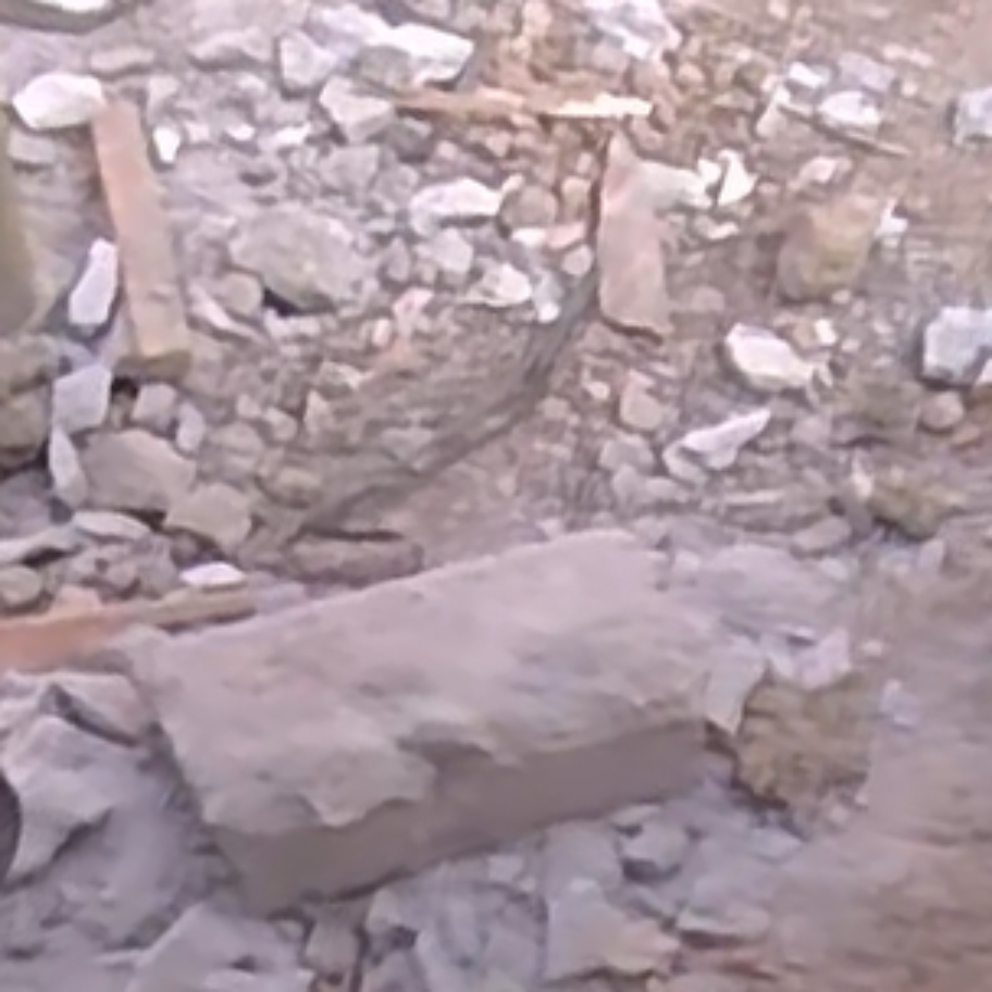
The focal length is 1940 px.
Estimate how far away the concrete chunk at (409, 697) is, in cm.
79.0
